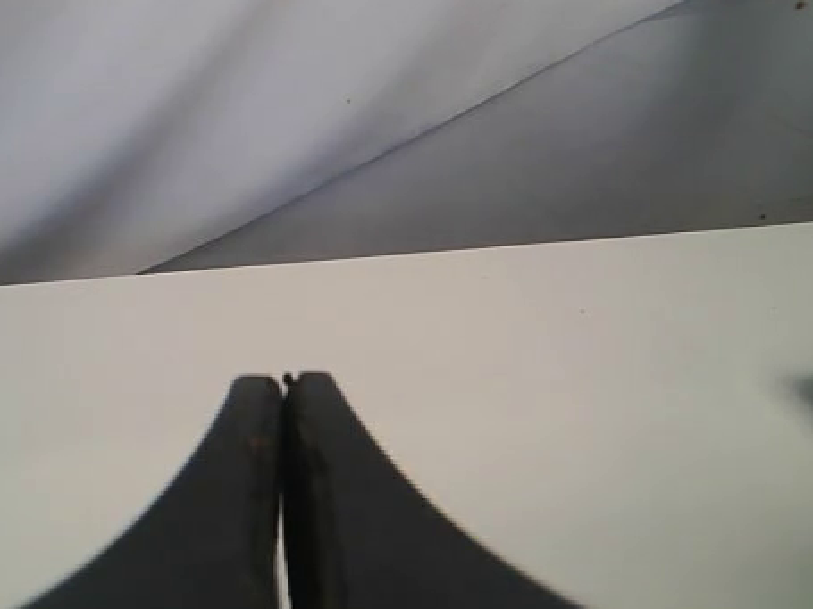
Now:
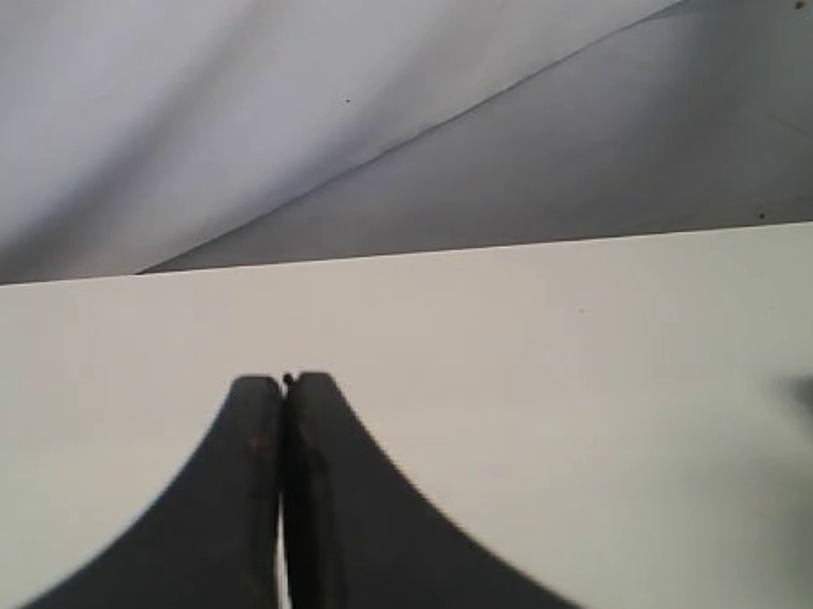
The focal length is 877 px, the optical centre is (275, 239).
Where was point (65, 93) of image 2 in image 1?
[65, 93]
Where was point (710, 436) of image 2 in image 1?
[714, 435]
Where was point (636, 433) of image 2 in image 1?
[640, 432]
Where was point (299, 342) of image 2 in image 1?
[299, 341]
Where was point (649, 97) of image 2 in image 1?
[650, 97]
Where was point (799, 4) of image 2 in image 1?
[800, 4]
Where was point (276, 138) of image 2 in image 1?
[276, 138]
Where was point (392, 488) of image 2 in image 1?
on the gripper
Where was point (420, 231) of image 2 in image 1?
[421, 231]
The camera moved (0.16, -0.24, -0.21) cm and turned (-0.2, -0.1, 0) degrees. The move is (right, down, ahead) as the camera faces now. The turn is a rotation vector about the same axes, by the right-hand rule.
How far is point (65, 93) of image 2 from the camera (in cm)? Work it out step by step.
In image 1: (65, 93)
Lens distortion: small
Corrected for the turn = (65, 93) rotated by (0.2, 0.1, 0) degrees = (66, 90)
Parallax in y = 90 − 93 = -3 px, too small to triangulate
Depth ≈ 86.7 cm
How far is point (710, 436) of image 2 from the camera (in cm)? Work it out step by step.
In image 1: (714, 435)
Lens distortion: small
Corrected for the turn = (714, 435) rotated by (0.2, 0.1, 0) degrees = (716, 432)
Parallax in x = 716 − 710 = 6 px, too small to triangulate
Depth ≈ 47.8 cm
